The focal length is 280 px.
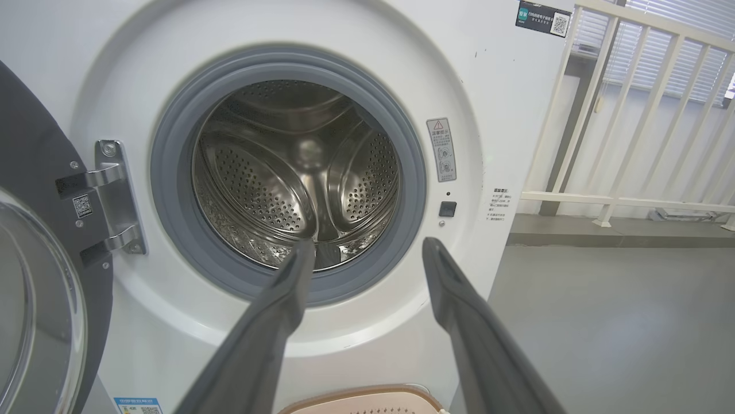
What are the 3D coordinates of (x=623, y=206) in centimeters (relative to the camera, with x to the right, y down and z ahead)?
(138.9, 3.0, 147.5)

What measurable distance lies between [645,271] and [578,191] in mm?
492

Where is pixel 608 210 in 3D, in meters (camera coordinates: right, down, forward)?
(1.260, 0.053, 1.432)

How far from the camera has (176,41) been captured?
25.8 cm

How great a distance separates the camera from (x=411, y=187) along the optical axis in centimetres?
35.1

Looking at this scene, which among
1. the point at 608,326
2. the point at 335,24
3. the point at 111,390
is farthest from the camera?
the point at 608,326

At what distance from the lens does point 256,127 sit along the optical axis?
0.56m

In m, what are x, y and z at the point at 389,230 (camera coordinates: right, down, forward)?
(0.030, 0.042, 0.387)

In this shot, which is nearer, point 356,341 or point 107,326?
point 107,326

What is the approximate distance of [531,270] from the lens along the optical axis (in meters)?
1.09

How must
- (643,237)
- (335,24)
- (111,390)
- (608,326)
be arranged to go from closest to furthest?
(335,24) → (111,390) → (608,326) → (643,237)

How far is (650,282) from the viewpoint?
1.06 meters

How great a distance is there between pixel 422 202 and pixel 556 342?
28.62 inches

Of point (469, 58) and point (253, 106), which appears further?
point (253, 106)

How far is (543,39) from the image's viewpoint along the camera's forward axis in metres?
0.30

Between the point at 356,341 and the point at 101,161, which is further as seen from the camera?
the point at 356,341

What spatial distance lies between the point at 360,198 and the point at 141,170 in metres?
0.43

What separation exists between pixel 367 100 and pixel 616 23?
1485 mm

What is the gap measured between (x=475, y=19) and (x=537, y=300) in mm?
955

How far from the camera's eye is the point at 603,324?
0.83m

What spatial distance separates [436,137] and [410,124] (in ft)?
0.12

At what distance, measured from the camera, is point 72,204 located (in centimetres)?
24.3

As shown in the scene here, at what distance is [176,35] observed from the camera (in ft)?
0.84
